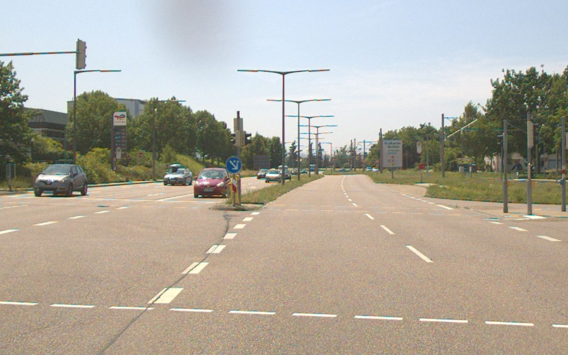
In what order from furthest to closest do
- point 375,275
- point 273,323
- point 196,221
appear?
point 196,221 > point 375,275 > point 273,323

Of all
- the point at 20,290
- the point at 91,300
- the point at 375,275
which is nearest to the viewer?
the point at 91,300

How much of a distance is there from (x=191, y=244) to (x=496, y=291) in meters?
7.99

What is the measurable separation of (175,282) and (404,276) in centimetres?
327

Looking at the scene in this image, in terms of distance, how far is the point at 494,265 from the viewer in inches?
508

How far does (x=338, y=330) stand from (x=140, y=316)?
2210 mm

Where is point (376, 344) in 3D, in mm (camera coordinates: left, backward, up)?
(-812, -6926, -1392)

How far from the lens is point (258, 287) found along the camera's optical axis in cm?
1051

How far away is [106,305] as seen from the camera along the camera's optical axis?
30.0 ft

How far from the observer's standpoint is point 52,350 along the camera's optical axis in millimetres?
6915

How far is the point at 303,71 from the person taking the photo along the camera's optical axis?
63320mm

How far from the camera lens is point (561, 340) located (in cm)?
712

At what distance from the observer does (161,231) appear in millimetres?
19636

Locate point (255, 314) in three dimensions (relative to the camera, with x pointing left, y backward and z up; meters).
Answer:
(0.30, -8.45, -1.39)

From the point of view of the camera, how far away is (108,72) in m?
64.3

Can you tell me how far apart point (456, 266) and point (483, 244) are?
4.39 m

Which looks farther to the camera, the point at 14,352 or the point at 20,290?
the point at 20,290

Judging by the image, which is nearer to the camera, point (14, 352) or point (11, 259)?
point (14, 352)

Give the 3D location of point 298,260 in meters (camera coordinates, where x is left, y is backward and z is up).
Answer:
(-0.24, -13.56, -1.35)

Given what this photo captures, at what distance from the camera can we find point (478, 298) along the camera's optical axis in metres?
9.50

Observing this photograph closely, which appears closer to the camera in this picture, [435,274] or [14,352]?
[14,352]

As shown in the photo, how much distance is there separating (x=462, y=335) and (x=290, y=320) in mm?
1798

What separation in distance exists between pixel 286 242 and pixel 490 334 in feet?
31.4
